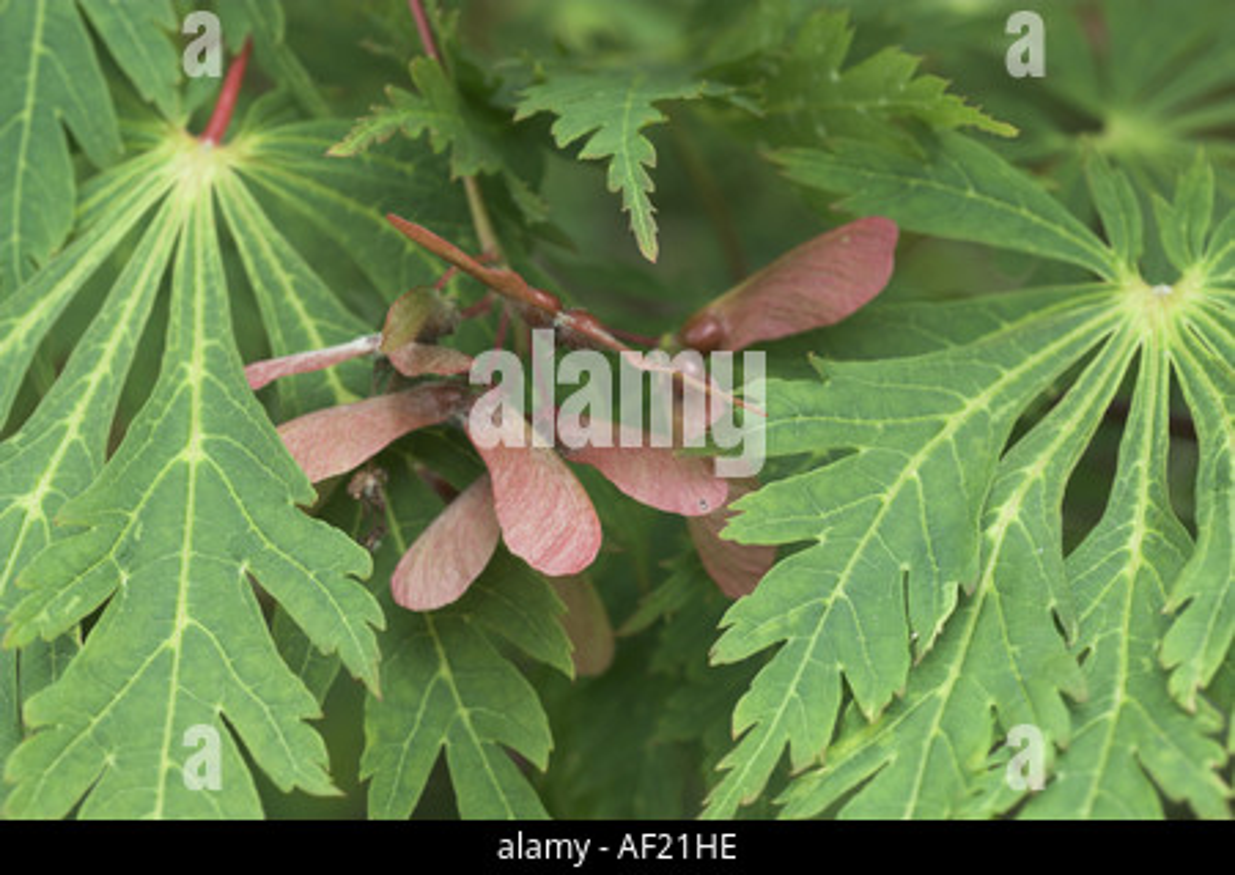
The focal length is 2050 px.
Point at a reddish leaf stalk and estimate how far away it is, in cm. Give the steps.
Pixel: (229, 97)
Endpoints: (209, 144), (251, 39)
Apparent span = √((251 − 209)² + (144 − 39)²) = 113 px
Real span ≈ 1.3 cm
Depth = focal length × real span ÷ apparent span = 2050 × 1.3 ÷ 113 = 23.6 cm
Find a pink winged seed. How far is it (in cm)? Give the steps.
Pixel: (800, 289)
Endpoints: (687, 344), (896, 242)
Apparent span = √((896 − 687)² + (344 − 242)²) = 233 px
Real span ≈ 2.5 cm
Depth = focal length × real span ÷ apparent span = 2050 × 2.5 ÷ 233 = 22.0 cm
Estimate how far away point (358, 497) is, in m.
0.211
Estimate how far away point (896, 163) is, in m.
0.231
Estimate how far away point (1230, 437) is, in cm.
20.8
